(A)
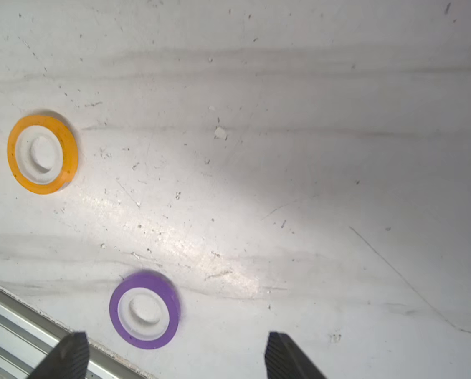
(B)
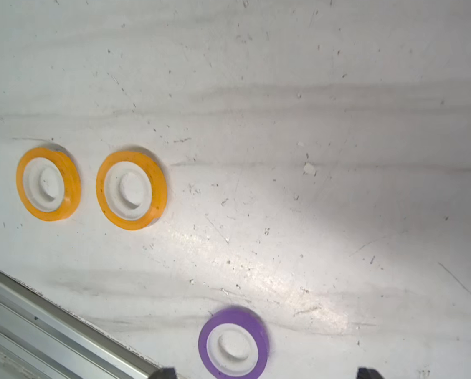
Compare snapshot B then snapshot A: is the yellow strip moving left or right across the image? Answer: left
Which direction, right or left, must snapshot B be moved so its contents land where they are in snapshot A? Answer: left
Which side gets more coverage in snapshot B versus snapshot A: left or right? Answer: left
